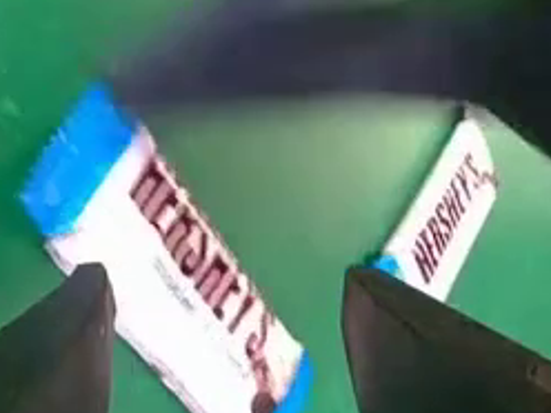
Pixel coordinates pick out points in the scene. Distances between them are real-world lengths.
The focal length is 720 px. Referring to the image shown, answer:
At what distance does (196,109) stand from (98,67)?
3.0 cm

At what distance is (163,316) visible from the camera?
0.140m

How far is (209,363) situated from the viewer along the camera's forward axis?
0.496 feet

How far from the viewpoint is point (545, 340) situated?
1.052 ft

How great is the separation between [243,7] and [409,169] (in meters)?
0.132

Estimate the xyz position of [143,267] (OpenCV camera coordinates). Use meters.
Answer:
(-0.025, 0.012, 0.135)

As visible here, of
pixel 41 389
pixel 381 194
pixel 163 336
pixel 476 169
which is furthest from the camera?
pixel 476 169

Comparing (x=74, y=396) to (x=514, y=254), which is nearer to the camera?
(x=74, y=396)

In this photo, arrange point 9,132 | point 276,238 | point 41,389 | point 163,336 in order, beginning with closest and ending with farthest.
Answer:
point 41,389 < point 9,132 < point 163,336 < point 276,238

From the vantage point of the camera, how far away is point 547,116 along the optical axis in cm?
10.6

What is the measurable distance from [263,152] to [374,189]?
0.170 feet

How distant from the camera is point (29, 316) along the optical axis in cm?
8.3

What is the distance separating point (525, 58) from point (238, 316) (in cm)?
8.2

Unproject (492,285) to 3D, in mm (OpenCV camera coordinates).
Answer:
(77, 28, 277)

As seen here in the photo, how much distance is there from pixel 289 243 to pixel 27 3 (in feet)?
0.288

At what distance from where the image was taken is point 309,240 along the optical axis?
187 mm

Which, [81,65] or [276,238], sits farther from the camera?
[276,238]

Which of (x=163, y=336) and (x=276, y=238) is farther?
(x=276, y=238)

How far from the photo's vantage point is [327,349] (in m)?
0.193

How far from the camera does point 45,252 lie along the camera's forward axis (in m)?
0.123

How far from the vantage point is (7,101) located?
0.384ft

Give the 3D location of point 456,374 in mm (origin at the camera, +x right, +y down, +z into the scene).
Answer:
(18, 17, 77)

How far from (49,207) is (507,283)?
0.696 ft
